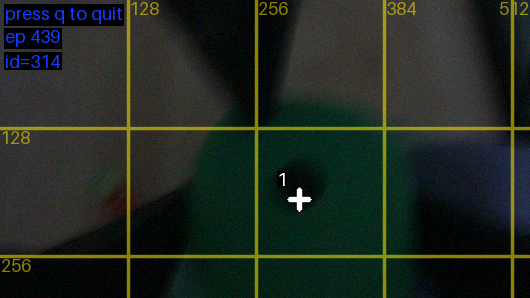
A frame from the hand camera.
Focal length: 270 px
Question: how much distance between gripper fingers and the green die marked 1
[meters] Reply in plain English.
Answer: Something like 0.029m.

